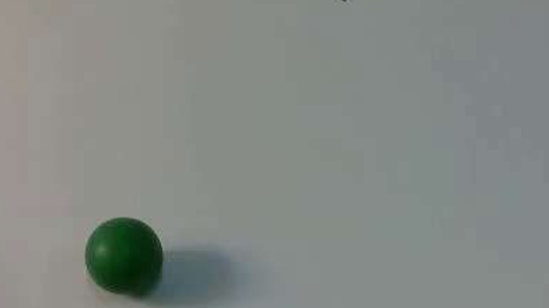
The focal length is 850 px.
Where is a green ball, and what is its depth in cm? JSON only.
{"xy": [123, 251], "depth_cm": 45.3}
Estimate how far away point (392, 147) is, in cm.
55.5
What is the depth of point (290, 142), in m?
0.562
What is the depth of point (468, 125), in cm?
56.6
